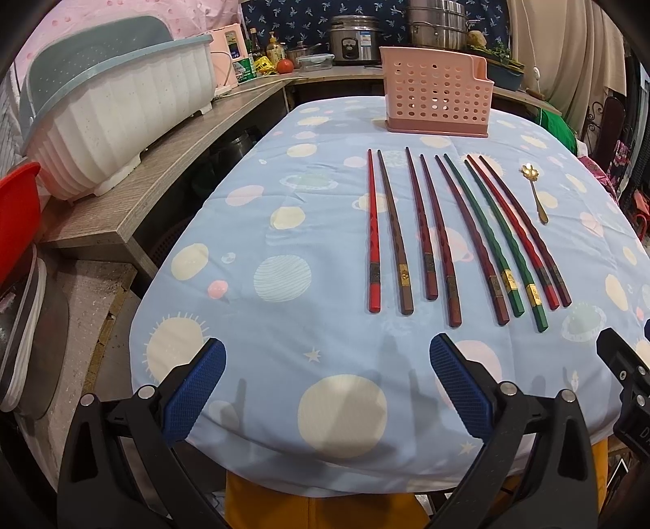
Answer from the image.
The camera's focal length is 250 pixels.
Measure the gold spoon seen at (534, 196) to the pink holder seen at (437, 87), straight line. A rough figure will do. approximately 8 inches
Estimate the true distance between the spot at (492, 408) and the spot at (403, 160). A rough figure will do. approximately 12 inches
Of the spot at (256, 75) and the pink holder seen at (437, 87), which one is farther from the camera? the spot at (256, 75)
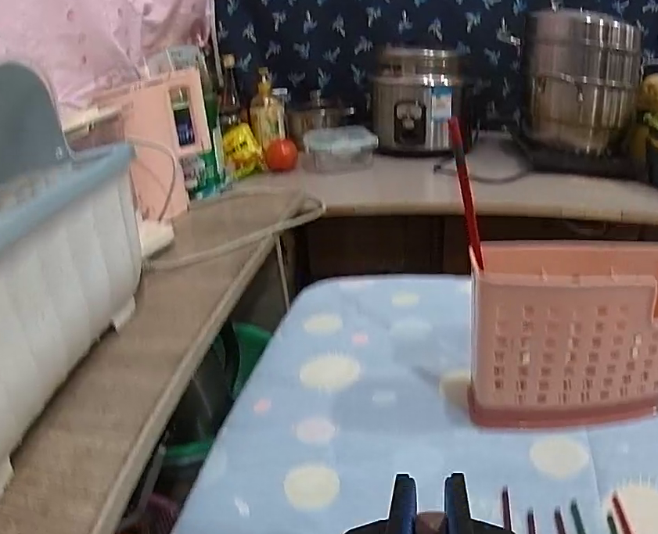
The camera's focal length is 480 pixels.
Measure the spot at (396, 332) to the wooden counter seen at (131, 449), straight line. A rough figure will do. approximately 12 inches
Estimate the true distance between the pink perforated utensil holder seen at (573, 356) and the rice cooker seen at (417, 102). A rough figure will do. approximately 32 inches
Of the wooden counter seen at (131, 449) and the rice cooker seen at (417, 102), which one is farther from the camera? the rice cooker
